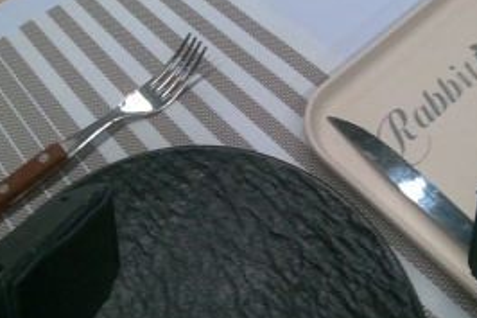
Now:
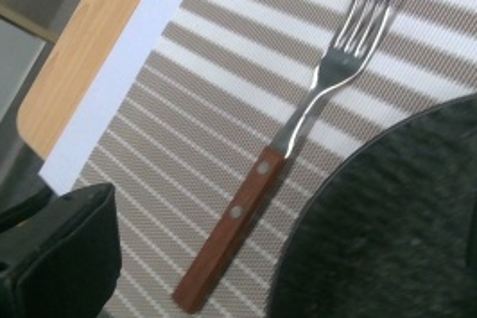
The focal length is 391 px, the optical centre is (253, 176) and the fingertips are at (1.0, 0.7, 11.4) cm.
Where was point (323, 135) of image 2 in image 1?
[109, 150]
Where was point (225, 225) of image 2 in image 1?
out of view
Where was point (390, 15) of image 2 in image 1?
[196, 79]
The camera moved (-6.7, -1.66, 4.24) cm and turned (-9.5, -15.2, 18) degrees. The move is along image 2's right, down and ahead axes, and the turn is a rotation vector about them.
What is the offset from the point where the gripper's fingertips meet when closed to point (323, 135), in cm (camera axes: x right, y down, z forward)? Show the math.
Match in image 1: (109, 150)
Lens distortion: small
Without the rotation = (109, 150) rotated by (9.5, 15.2, -18) degrees = (205, 116)
Disparity in x = 205 − 323 = -118 px
Pixels from centre = 205 − 253 = -48 px
Depth = (focal length × move right − pixels from centre × move ahead) ÷ disparity = (391 × (-6.7) − (-48) × 4.24) ÷ (-118) = (-2619.7 − (-203.52)) ÷ (-118) = -2416.18 ÷ (-118) = 20.5 cm
Right of the camera = (x − centre x) × depth ÷ focal length = (323 − 253) × 20.5 ÷ 391 = 3.7 cm
Down from the camera = (y − centre y) × depth ÷ focal length = (135 − 176) × 20.5 ÷ 391 = -2.1 cm
From the fingertips = (right, down, depth) − fingertips = (3.7, -2.1, 20.5) − (1.0, 0.7, 11.4) = (2.7, -2.8, 9.1) cm
Between the fingers? no
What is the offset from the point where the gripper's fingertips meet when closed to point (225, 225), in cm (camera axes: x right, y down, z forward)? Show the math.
Match in image 1: out of view, so can't triangulate
Depth ≈ 20.6 cm
Right of the camera = (x − centre x) × depth ÷ focal length = (225 − 253) × 20.6 ÷ 391 = -1.5 cm
Down from the camera = (y − centre y) × depth ÷ focal length = (225 − 176) × 20.6 ÷ 391 = 2.6 cm
From the fingertips = (right, down, depth) − fingertips = (-1.5, 2.6, 20.6) − (1.0, 0.7, 11.4) = (-2.5, 1.9, 9.2) cm
Between the fingers? no
